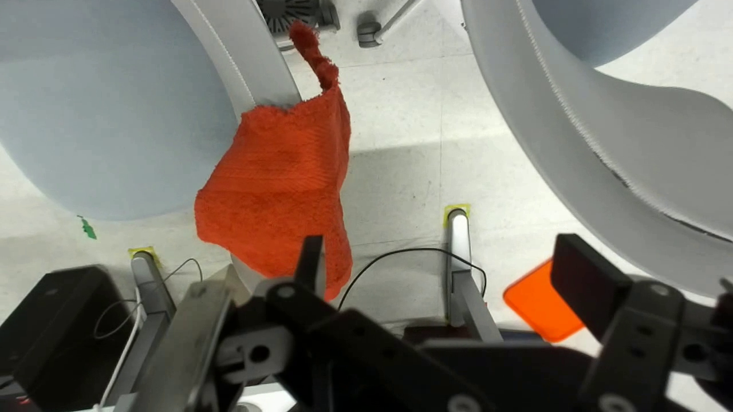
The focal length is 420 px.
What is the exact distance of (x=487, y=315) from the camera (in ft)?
4.016

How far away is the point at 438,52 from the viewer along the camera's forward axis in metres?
1.119

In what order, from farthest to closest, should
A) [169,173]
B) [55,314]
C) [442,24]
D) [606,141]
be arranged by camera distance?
[55,314] → [442,24] → [169,173] → [606,141]

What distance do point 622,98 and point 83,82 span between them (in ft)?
2.582

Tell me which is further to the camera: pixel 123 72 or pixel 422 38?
pixel 422 38

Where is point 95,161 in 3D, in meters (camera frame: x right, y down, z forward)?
(-0.489, -0.081, 0.764)

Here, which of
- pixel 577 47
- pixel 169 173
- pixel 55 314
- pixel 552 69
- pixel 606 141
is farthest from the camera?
pixel 55 314

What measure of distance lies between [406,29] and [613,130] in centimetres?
84.6

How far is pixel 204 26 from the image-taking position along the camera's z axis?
297mm

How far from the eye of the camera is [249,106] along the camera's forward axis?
32.8 cm

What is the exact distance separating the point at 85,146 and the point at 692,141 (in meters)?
0.885

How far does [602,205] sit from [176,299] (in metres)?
1.525

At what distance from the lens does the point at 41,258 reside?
1.405 metres

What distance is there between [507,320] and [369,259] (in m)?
0.609

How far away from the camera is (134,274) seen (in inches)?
55.60

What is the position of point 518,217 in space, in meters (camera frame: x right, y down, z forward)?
(0.502, 0.038, 1.380)

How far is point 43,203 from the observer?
1306 millimetres

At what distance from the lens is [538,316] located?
5.107ft

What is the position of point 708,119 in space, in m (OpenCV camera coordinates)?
(0.371, -0.094, 0.455)

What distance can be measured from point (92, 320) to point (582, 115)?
1506mm

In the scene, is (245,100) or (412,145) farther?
(412,145)

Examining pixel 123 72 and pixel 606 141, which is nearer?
pixel 606 141

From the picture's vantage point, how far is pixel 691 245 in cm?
31.5
